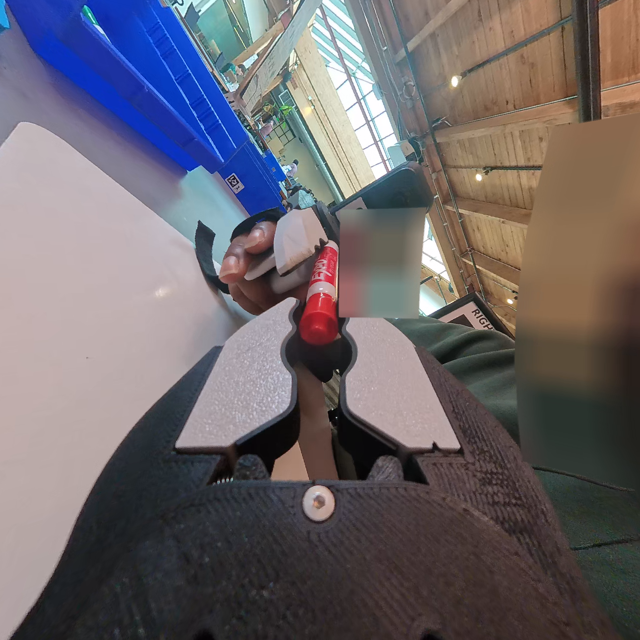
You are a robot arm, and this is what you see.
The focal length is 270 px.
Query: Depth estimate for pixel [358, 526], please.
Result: About 4.7 centimetres
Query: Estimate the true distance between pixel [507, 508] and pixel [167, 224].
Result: About 29.6 centimetres
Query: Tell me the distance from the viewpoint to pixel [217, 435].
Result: About 6.5 centimetres
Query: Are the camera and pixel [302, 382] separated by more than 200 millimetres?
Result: Yes
